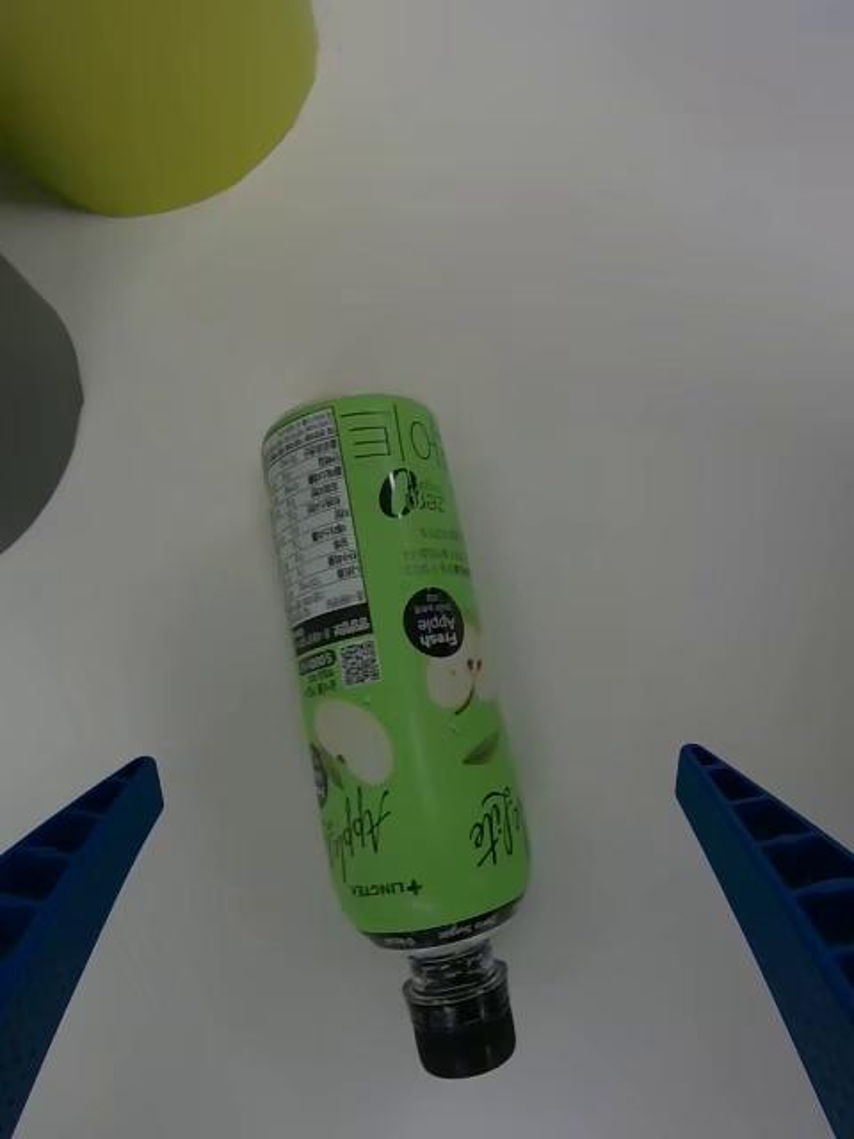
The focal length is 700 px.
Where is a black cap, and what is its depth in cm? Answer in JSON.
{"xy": [461, 1029], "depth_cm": 19.8}
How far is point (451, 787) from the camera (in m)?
0.197
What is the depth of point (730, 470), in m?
0.254
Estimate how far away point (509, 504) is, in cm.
26.7
